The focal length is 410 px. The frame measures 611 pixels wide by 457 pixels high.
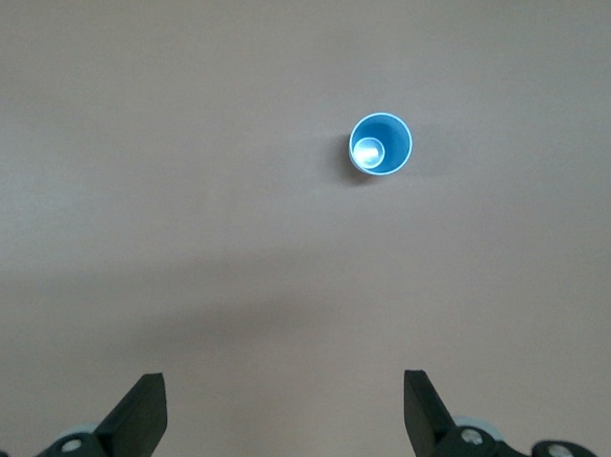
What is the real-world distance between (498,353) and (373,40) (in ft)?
1.71

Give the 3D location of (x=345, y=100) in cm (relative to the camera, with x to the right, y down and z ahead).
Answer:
(6.0, -19.2, 60.6)

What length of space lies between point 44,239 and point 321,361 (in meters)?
0.48

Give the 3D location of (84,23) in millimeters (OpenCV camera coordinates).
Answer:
(-331, -307, 606)

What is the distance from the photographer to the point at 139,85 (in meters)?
0.61

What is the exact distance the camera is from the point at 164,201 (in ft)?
2.05

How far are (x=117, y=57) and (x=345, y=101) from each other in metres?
0.35

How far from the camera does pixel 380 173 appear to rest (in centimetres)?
54.6

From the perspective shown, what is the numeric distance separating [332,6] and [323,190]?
0.27 metres

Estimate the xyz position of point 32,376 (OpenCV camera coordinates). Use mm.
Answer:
(-443, 240, 655)

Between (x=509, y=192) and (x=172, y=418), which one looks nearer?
(x=509, y=192)

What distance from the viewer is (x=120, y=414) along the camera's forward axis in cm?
12.0

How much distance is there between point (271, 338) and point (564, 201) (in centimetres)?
50.1

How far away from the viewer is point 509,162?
0.61m

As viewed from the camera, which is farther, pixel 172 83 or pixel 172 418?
pixel 172 418

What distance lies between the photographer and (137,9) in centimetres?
60.2

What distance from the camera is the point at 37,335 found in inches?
25.57

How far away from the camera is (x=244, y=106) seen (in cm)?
61.0

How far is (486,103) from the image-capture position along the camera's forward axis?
1.969ft

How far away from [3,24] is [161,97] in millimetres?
257

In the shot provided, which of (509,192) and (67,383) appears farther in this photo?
(67,383)
